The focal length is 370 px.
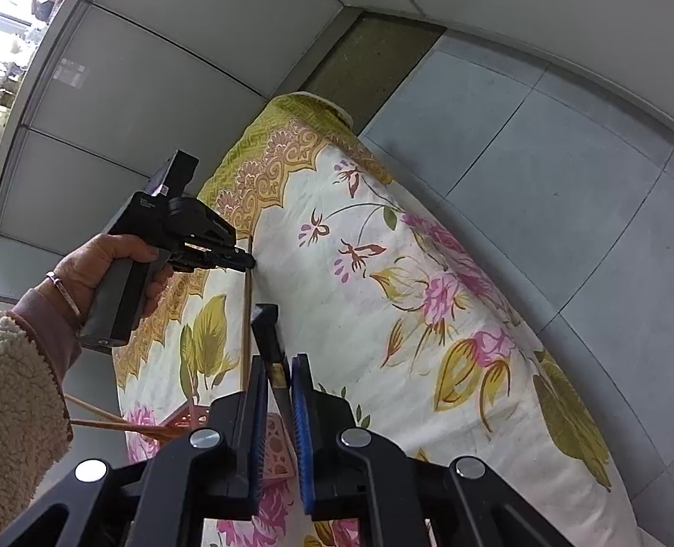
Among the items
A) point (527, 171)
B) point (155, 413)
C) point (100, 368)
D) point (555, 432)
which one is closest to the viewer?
point (555, 432)

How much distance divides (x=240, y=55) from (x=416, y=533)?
110.6 cm

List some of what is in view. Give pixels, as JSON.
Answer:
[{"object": "black chopstick", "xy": [270, 337]}]

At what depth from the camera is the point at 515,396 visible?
0.20 metres

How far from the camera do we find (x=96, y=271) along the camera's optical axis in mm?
260

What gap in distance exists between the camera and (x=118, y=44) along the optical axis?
0.70 m

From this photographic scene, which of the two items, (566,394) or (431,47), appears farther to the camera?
(431,47)

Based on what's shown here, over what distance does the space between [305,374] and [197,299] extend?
1.402 feet

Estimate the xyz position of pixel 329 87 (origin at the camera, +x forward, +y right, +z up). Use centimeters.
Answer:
(98.1, -0.5, 54.5)

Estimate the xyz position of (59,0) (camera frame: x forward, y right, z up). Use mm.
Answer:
(774, -966, 1046)

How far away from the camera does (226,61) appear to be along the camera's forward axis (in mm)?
882

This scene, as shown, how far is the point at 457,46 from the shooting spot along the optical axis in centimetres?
70.1

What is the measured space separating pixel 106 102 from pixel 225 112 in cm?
35.6

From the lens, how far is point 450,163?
655mm

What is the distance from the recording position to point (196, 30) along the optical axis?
30.67 inches

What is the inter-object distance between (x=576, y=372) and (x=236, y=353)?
1.493 feet

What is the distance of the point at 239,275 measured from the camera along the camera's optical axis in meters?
0.44

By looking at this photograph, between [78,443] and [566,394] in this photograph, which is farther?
[78,443]
